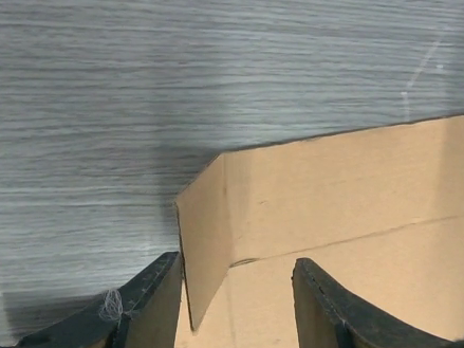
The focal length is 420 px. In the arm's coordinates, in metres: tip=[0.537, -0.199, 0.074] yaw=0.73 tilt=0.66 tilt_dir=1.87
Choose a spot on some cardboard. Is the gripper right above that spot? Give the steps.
Cardboard: at (423, 217)
Going straight down, the gripper lands at: (213, 233)
Gap right in the image ≈ 0.132 m
Gap up in the image ≈ -0.011 m (measured parallel to the ground, though from here the point appears above the landing spot)
Image right, in the arm's axes = (cos(yaw), sin(yaw)) = (cos(0.73), sin(0.73)) = (0.745, 0.667)
Image up, in the arm's axes = (-sin(yaw), cos(yaw)) = (-0.667, 0.745)
Move = gap right × image right + gap up × image up = 0.132 × (0.745, 0.667) + (-0.011) × (-0.667, 0.745) = (0.106, 0.080) m
Goal = tip + move = (0.537, -0.199) + (0.106, 0.080) = (0.643, -0.119) m
Length of the move = √(0.106² + 0.080²) = 0.133 m
Lined up (within 0.02 m)? 0.133 ≥ 0.02, so no
